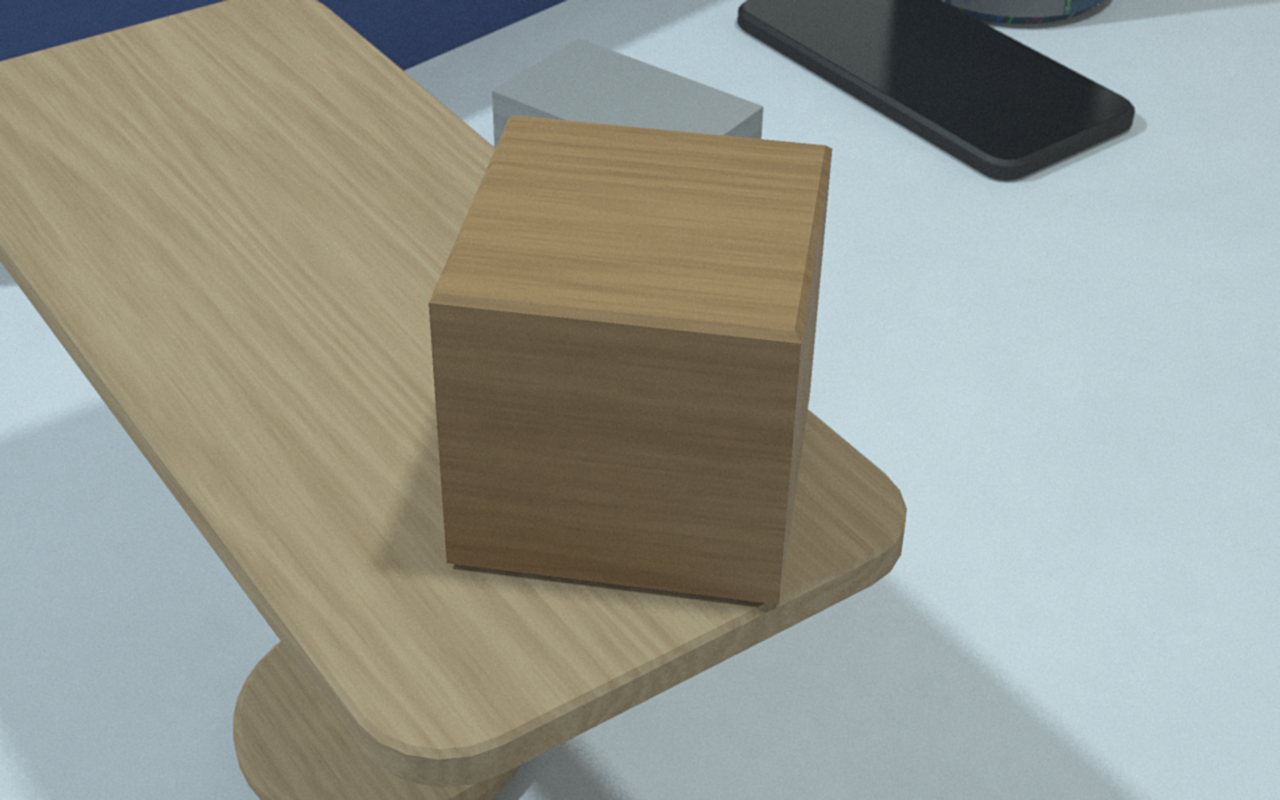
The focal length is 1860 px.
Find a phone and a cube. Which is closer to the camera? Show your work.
Phone: pixel (945, 79), depth: about 65.6 cm
Cube: pixel (630, 356), depth: about 25.6 cm
Comparison: 25.6 < 65.6
Closer to the camera: cube
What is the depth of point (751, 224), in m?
0.271
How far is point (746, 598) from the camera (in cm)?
28.1
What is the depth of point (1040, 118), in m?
0.636
